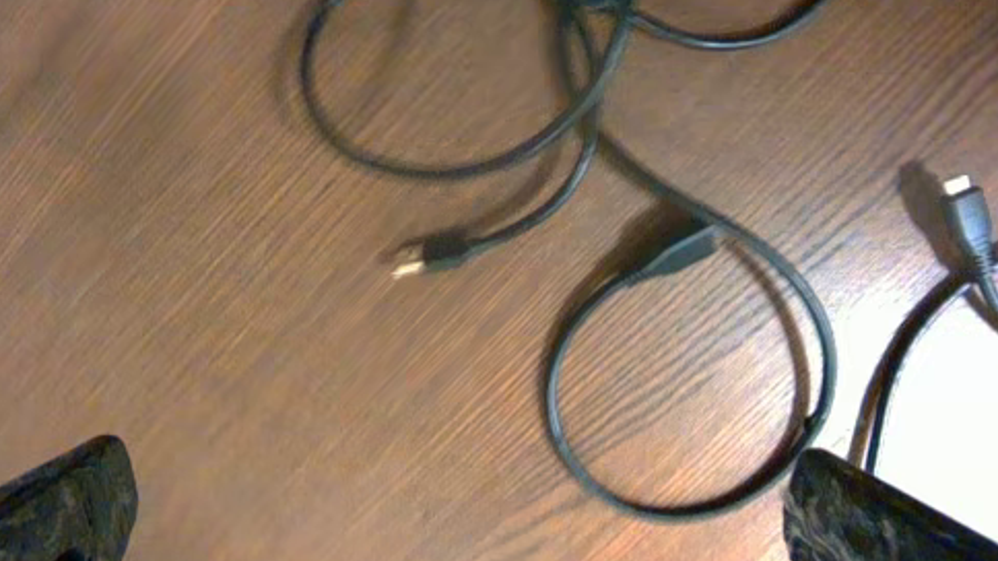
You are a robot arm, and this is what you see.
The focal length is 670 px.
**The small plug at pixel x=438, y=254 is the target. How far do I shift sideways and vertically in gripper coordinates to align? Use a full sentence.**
Move the gripper 1.4 cm to the left and 5.9 cm down.

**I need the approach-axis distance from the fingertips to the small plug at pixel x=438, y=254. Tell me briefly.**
Still 20.1 cm.

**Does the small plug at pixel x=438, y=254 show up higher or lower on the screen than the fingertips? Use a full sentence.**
In the shot, the small plug at pixel x=438, y=254 appears higher than the fingertips.

